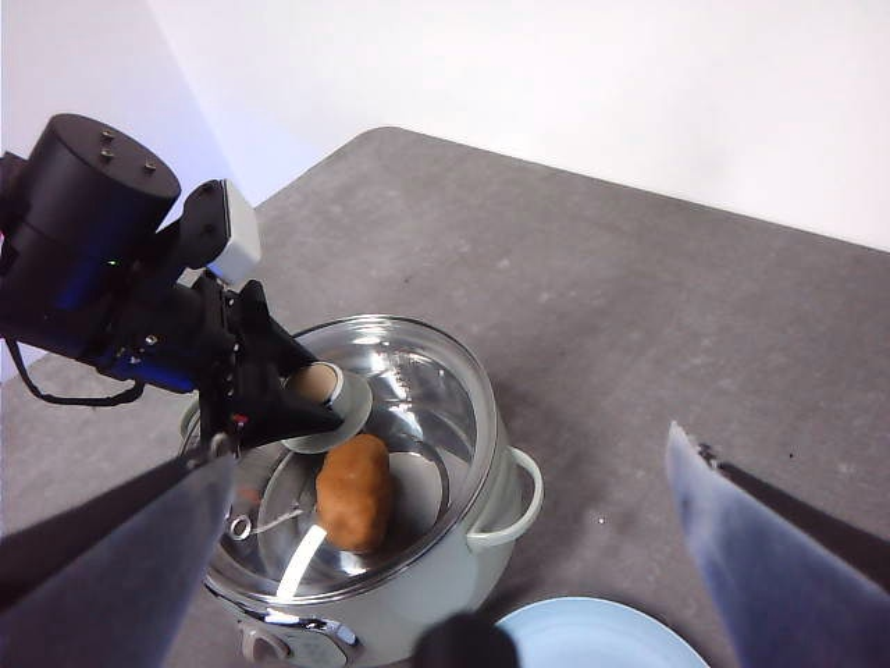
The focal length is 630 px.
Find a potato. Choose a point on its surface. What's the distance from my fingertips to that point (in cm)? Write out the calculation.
Where the fingertips would meet: at (455, 453), depth ~ 13.4 cm
Potato: at (355, 490), depth ~ 46.0 cm
Ahead = object depth - fingertip depth = 46.0 - 13.4 = 32.6 cm
Right of the fingertips ~ -7.4 cm
Down from the fingertips ~ 9.0 cm
Distance = sqrt(ahead**2 + right**2 + down**2) = sqrt(32.6**2 + (-7.4)**2 + 9.0**2) = 34.6 cm
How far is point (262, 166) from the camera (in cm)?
149.3
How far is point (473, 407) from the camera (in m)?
0.451
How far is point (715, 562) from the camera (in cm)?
11.3
